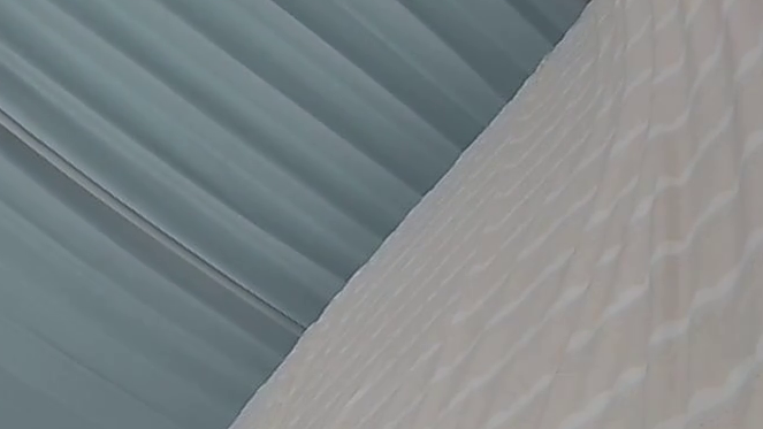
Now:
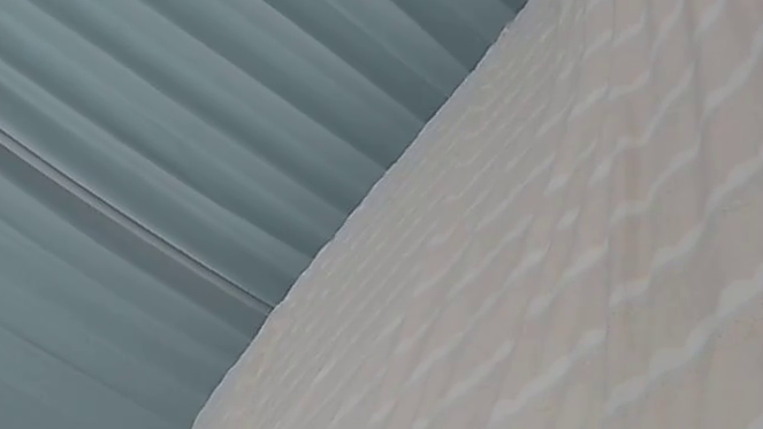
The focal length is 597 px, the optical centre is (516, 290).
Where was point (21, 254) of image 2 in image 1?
[58, 266]
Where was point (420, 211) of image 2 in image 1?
[458, 239]
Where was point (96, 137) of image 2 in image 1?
[136, 155]
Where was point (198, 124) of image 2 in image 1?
[238, 146]
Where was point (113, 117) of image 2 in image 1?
[154, 136]
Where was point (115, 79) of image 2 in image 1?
[157, 99]
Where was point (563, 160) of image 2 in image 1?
[603, 197]
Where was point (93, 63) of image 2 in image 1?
[136, 83]
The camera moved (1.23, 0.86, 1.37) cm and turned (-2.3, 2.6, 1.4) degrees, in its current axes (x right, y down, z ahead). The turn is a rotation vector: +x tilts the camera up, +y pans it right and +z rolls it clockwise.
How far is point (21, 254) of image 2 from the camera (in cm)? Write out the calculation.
In image 1: (58, 266)
Lens distortion: too large to triangulate
Depth by eye ≈ 153.8 cm
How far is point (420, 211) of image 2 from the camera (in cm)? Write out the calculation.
In image 1: (458, 239)
Lens distortion: small
With the camera's turn undone = (458, 239) rotated by (2.3, -2.6, -1.4) degrees = (429, 216)
Disparity in x = 429 - 420 = 9 px, too small to triangulate
Depth by eye ≈ 96.7 cm
